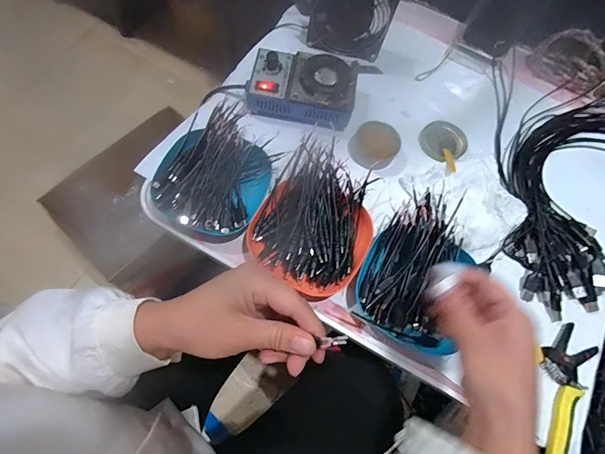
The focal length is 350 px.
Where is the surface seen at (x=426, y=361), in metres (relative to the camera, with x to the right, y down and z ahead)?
(0.141, 0.155, 0.419)

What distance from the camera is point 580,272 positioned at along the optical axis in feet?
1.54

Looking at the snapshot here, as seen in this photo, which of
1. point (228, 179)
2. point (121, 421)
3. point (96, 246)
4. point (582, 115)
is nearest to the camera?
point (121, 421)

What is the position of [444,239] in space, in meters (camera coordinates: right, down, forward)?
(0.167, 0.014, 0.433)

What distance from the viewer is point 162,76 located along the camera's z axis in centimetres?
126.4

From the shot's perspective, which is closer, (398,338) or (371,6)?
(398,338)

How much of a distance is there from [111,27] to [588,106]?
130.0cm

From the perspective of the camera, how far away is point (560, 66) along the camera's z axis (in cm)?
62.7

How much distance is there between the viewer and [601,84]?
589 mm

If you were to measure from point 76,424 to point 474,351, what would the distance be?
0.32m

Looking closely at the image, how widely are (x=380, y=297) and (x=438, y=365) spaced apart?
0.10 m

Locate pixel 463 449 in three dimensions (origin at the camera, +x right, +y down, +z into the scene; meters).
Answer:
(0.127, 0.178, 0.293)

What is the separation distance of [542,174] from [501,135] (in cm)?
8.1

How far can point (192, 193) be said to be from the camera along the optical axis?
43.5 cm

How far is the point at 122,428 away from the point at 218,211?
246 millimetres

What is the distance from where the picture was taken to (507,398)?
0.28 meters

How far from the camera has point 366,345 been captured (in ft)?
1.38

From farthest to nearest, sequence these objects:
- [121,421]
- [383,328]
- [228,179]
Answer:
[228,179]
[383,328]
[121,421]

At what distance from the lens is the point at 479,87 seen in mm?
601

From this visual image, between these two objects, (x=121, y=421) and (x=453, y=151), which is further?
(x=453, y=151)

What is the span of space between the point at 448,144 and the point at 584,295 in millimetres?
257

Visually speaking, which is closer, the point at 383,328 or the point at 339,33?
the point at 383,328

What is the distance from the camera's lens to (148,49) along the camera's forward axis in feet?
3.91
